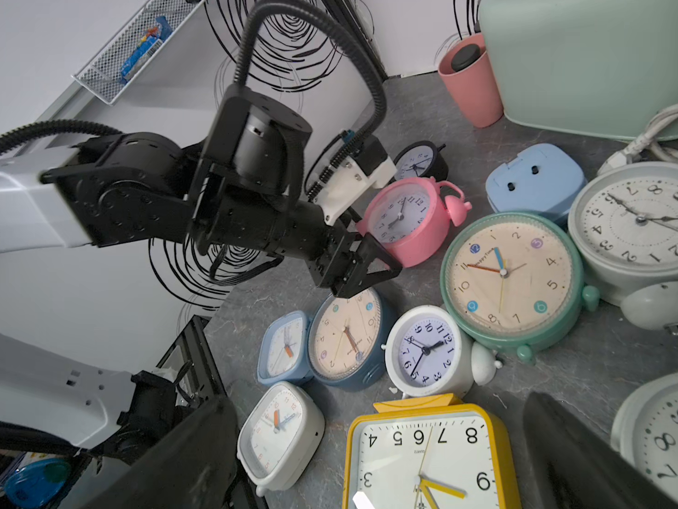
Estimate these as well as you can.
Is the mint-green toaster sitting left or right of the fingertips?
Right
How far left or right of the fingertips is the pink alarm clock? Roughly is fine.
Right by 0.03 m
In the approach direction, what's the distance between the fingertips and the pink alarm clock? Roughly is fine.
0.28 m
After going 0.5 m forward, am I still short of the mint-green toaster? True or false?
False
